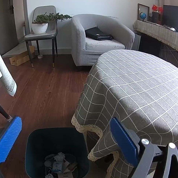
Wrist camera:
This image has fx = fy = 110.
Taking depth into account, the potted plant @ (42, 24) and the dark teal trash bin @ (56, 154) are 1.4 m apart.
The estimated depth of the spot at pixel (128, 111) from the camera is 0.2 m.
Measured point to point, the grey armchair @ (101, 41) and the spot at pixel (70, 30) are 0.6 m apart.
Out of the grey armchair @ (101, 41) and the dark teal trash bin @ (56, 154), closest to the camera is the dark teal trash bin.
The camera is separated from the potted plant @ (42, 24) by 1.1 m.
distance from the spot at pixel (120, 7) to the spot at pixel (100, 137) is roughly 1.8 m
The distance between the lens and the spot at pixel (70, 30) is 1.5 m.
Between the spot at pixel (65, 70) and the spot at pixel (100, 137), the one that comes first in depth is the spot at pixel (100, 137).
